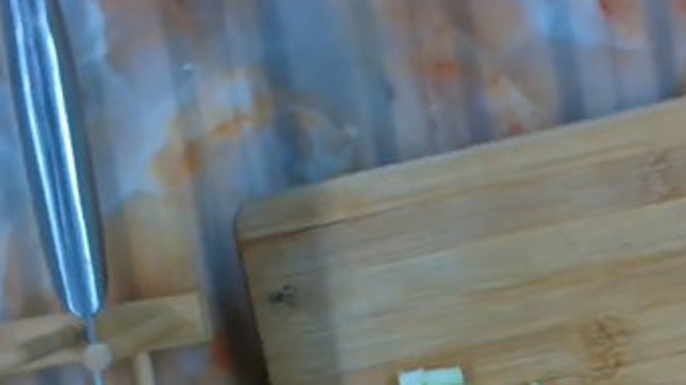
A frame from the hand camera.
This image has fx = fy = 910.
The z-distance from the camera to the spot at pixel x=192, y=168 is 39.8 cm.
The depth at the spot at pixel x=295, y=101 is 39.6 cm.
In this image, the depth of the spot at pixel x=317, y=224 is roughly 37.5 cm.
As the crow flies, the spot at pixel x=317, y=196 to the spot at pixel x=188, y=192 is 6.0 cm.
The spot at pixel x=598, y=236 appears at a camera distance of 36.5 cm.
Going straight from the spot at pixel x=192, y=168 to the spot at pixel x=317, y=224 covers 6.3 cm.
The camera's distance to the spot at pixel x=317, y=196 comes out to 37.6 cm.
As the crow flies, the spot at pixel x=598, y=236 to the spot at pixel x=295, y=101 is 13.9 cm.
